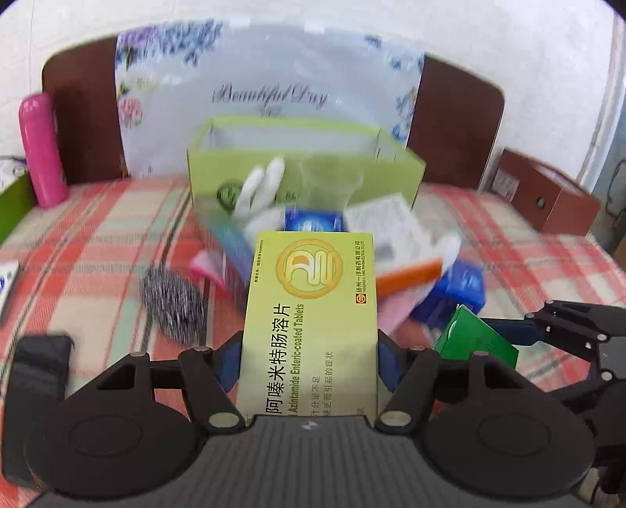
### Point (150, 309) closer than point (231, 68)?
(A) Yes (B) No
A

### What distance separates point (198, 300) from the camera?
(A) 0.219 meters (B) 0.540 meters (C) 0.344 meters (D) 0.848 meters
A

### Range to point (436, 102)?
(A) 0.292 meters (B) 0.412 meters
B

### Does point (432, 140) sit beyond the 0.7 meters mark from the camera?
(A) Yes (B) No
B

